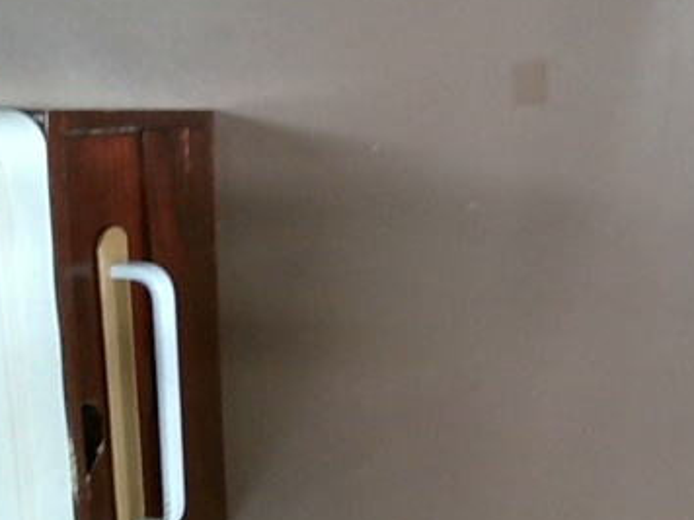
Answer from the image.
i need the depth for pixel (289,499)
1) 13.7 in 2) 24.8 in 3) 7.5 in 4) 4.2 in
2
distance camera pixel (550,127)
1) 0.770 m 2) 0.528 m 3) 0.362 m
2
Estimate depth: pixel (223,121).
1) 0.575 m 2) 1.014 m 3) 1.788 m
1
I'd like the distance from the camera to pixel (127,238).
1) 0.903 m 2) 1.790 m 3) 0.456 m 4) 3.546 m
3
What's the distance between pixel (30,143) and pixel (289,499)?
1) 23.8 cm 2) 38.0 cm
2
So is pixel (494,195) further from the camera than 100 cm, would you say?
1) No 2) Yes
1
